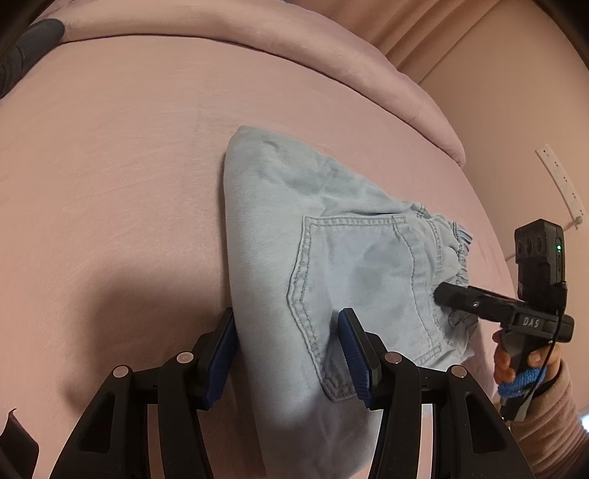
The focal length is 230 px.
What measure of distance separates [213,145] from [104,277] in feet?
0.401

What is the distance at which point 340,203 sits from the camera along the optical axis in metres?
0.150

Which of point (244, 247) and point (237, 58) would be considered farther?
point (237, 58)

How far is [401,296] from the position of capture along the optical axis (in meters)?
0.144

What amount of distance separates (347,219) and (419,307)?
0.278 ft

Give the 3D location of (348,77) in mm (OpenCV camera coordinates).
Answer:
(115, -354, 404)

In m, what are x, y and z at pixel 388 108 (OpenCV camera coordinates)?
(0.234, -0.330, 0.480)

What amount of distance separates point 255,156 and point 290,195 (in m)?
0.034

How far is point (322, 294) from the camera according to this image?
0.113 metres

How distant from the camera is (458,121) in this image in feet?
3.034

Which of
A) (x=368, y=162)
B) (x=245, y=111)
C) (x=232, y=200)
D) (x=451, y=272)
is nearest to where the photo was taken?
(x=232, y=200)

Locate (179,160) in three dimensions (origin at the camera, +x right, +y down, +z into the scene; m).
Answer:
(-0.077, -0.055, 0.138)

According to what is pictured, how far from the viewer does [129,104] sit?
0.143 m

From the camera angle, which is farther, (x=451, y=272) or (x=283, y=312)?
(x=451, y=272)

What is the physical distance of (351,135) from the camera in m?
0.282

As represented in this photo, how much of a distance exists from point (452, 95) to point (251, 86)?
136.3 centimetres

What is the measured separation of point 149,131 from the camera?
138mm

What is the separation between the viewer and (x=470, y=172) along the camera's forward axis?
890 mm

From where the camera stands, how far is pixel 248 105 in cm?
21.5

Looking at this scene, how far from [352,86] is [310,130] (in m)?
0.310

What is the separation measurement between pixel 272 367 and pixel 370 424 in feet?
0.223

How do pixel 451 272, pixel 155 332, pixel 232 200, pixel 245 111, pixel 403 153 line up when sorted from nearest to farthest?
pixel 155 332, pixel 232 200, pixel 451 272, pixel 245 111, pixel 403 153

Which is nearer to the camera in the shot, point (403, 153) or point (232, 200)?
point (232, 200)
